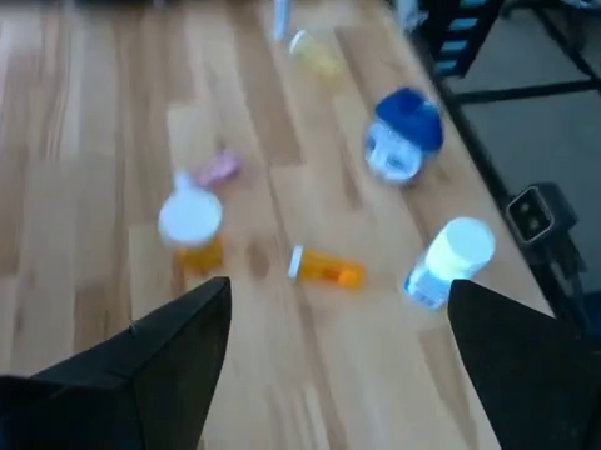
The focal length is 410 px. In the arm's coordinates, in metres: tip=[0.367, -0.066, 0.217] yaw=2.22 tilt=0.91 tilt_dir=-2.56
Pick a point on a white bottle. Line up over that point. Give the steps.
White bottle: pixel (457, 255)
Where the gripper would land: (299, 415)
Error right in the image ≈ 0.106 m
Error up in the image ≈ 0.095 m
Image right, in the arm's axes = (cos(yaw), sin(yaw)) = (cos(2.22), sin(2.22)) = (-0.605, 0.797)
Image up, in the arm's axes = (-sin(yaw), cos(yaw)) = (-0.797, -0.605)
Move = error right × image right + error up × image up = 0.106 × (-0.605, 0.797) + 0.095 × (-0.797, -0.605) = (-0.140, 0.027) m
New position = tip + move = (0.367, -0.066) + (-0.140, 0.027) = (0.227, -0.039) m
Length of the move = √((-0.140)² + 0.027²) = 0.143 m
Lined up before moving (within 0.02 m)? 0.143 ≥ 0.02, so no
